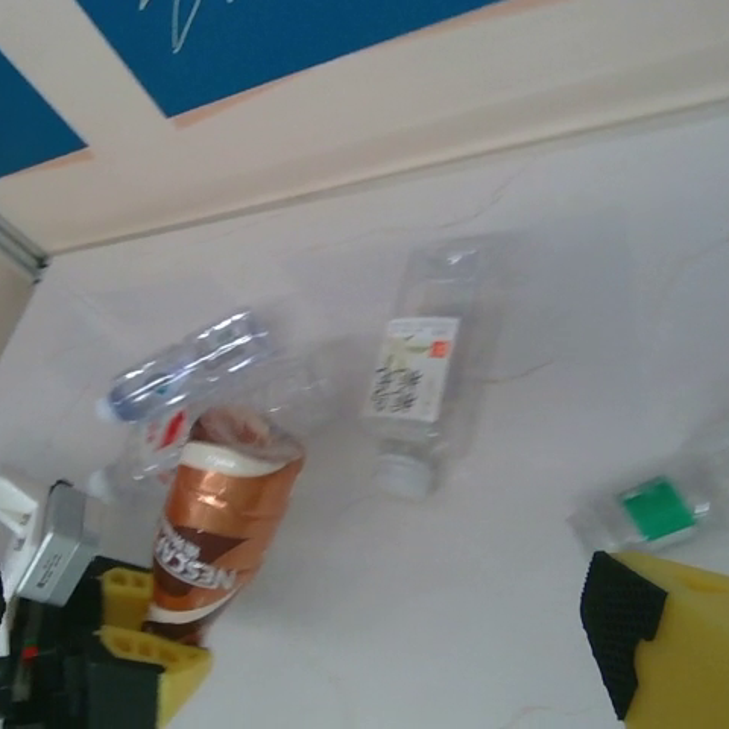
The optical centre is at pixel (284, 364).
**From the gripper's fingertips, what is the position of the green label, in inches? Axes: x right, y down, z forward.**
(7.5, 1.6, 8.2)

